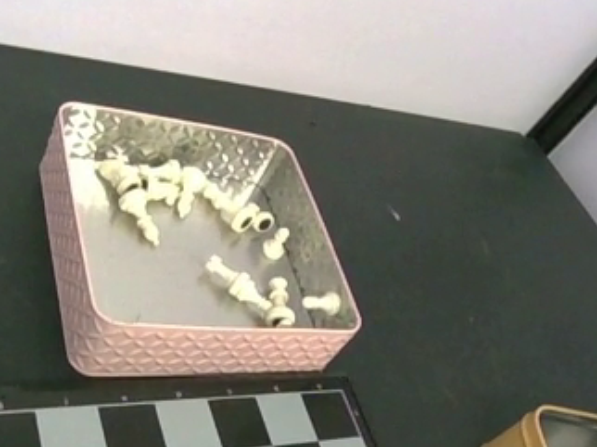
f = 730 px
The distance from the camera to the surface at 2,132 is 48.8 cm.
The estimated depth of the surface at 241,247 from the camera is 51.4 cm.
The surface at 321,38 appears at a camera distance of 70.0 cm.
The range from the camera to the surface at 104,32 is 60.3 cm.
Judging by eye, the surface at 290,186 is 53.0 cm from the camera.
The distance of the surface at 290,186 from the surface at 514,4 is about 37.5 cm.
Relative to the camera, the surface at 514,4 sits at a depth of 76.7 cm.
